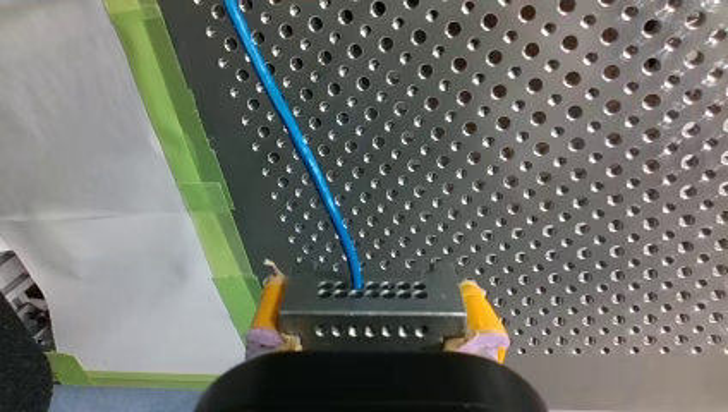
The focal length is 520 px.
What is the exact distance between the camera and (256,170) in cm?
38.0

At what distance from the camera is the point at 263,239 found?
1.360 feet

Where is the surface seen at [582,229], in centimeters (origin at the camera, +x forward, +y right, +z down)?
(34.4, 14.4, 0.6)

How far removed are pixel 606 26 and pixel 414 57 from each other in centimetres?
10.4

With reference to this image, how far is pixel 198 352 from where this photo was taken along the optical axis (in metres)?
0.524

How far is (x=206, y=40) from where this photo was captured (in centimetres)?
33.5

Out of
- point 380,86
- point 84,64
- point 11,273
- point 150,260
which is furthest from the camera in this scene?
point 11,273

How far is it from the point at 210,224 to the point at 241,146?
8.2cm

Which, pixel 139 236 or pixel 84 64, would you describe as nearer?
pixel 84 64

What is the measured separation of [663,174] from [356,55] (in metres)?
0.197

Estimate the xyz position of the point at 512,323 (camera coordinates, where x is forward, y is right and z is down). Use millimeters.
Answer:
(396, 112, 79)

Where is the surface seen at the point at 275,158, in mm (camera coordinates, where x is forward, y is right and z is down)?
(374, -66, -45)

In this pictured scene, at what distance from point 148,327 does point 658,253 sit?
1.496 ft

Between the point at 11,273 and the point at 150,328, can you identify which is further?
the point at 11,273

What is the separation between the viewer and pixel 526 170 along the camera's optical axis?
0.328 metres

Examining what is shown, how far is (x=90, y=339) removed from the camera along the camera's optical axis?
56.8 cm

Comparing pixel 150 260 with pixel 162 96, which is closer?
pixel 162 96

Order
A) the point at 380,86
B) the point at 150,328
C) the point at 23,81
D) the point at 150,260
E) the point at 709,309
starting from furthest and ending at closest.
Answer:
the point at 150,328 > the point at 150,260 > the point at 23,81 > the point at 709,309 > the point at 380,86

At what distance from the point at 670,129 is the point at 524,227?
10.3cm

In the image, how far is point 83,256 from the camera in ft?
1.662

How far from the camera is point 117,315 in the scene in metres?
0.530

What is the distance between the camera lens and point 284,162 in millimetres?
370

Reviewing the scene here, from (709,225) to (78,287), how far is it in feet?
1.832
